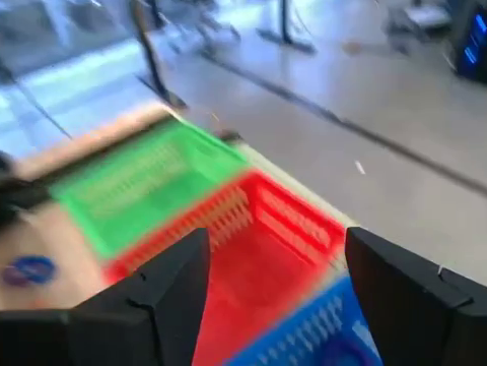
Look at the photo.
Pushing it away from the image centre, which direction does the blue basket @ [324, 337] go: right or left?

Right.

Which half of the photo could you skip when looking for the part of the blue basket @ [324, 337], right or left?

Left.

